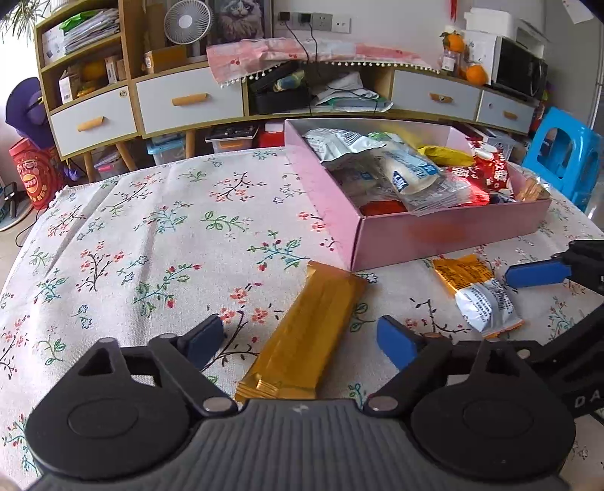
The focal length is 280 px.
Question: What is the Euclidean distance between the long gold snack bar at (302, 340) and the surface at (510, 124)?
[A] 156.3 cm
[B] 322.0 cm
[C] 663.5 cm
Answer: A

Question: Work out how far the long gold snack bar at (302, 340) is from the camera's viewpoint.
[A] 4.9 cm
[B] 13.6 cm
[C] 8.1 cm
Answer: B

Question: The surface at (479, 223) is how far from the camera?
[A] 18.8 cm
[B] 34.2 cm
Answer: A

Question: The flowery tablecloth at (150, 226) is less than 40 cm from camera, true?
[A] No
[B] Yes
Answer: B

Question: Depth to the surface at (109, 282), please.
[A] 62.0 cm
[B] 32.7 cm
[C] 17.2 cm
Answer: C

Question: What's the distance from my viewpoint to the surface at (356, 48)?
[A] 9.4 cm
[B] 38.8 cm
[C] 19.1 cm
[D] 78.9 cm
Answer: D

